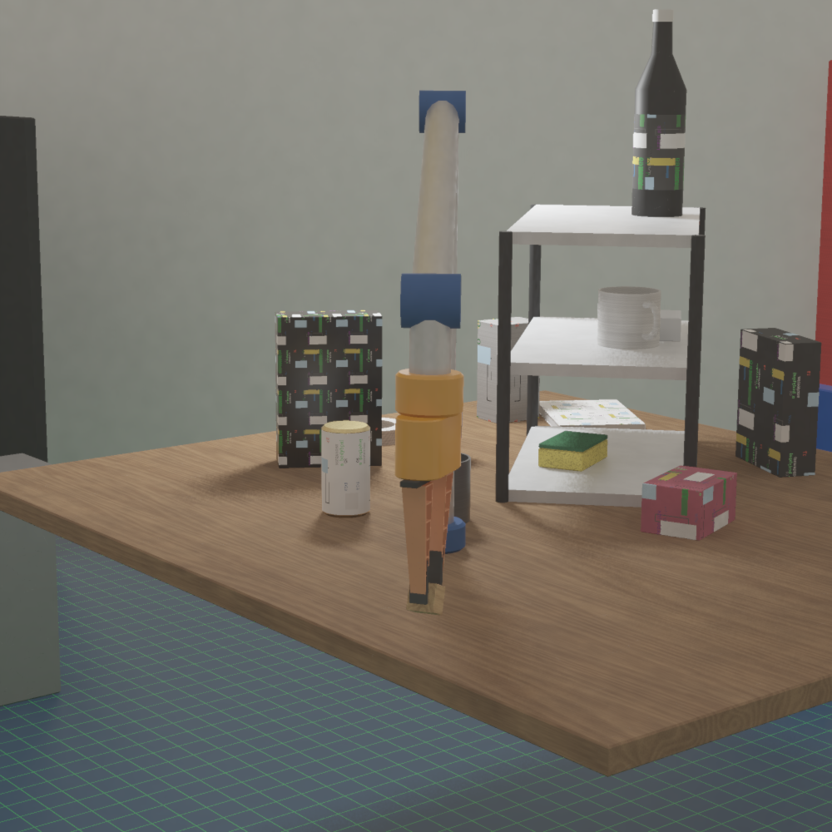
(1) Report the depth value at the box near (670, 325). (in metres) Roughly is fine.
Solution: Depth: 2.7 metres.
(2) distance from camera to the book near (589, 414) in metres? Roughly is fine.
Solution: It's roughly 3.1 metres from the lens.
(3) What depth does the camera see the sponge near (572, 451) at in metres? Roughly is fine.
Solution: Estimated at 2.6 metres.
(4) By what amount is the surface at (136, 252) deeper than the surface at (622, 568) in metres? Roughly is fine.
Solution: My estimate is 3.7 metres.
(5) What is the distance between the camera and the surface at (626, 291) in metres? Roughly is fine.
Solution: It's about 2.7 metres away.
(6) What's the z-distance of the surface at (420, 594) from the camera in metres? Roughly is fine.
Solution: That's 1.8 metres.
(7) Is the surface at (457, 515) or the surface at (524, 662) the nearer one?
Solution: Should be the surface at (524, 662).
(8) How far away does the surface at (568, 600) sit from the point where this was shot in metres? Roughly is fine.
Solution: It's 2.1 metres away.
